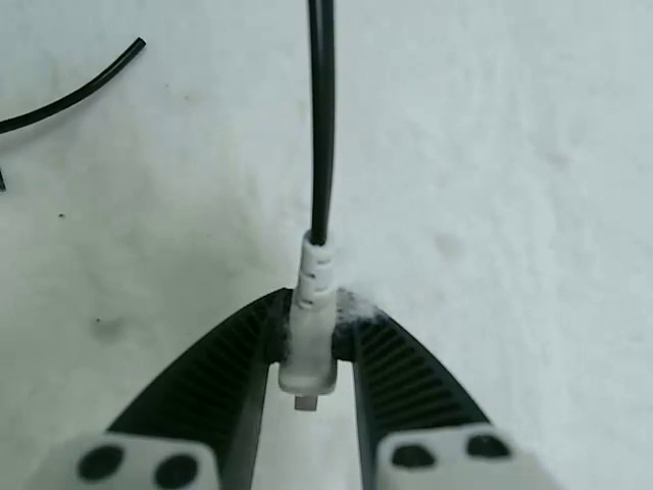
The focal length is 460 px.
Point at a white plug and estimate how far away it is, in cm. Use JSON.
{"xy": [309, 368], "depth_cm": 12.4}
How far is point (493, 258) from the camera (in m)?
0.166
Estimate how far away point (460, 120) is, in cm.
17.0
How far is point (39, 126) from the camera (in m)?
0.174
